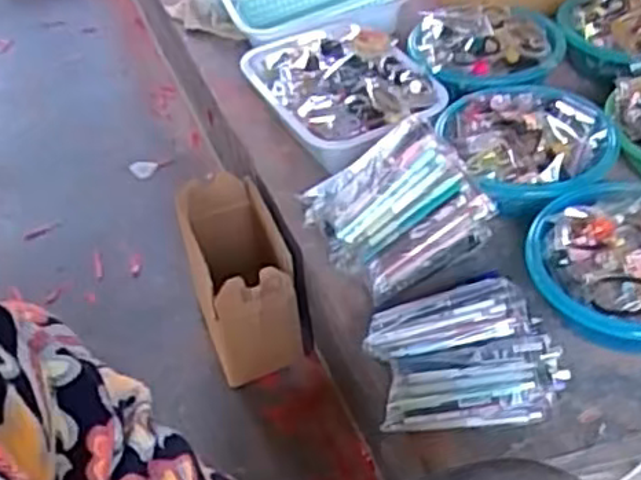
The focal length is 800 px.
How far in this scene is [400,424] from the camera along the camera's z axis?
2.494 ft

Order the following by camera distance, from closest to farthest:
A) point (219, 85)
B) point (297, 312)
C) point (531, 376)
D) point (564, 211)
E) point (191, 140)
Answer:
point (531, 376) → point (564, 211) → point (297, 312) → point (219, 85) → point (191, 140)

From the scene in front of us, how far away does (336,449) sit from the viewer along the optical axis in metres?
1.068

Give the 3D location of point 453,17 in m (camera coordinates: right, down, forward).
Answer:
(0.198, -0.330, 1.180)

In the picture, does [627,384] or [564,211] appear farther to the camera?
[564,211]

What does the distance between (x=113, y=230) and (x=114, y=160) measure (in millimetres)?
146

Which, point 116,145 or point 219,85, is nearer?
point 219,85

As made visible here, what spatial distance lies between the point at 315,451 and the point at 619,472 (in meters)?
0.465

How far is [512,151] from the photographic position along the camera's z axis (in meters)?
0.934

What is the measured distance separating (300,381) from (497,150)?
1.337ft

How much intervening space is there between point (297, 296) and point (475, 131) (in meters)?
0.306

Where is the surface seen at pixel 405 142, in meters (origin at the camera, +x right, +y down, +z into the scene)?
(0.094, -0.108, 0.884)

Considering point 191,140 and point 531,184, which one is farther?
point 191,140

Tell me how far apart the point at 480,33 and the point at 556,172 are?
11.58 inches

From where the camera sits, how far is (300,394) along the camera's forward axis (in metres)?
1.078

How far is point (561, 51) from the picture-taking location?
1.122 meters

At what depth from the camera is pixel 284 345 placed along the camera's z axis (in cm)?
107.0

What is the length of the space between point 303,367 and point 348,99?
1.200 ft

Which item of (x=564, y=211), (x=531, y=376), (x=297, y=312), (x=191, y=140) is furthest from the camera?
(x=191, y=140)

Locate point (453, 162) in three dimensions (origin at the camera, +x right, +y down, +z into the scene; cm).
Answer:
(15.0, -8.7, 89.2)

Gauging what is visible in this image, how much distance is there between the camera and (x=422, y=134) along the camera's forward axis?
877 millimetres

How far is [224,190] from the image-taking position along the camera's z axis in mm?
1144

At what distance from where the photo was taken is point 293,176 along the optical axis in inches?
43.47
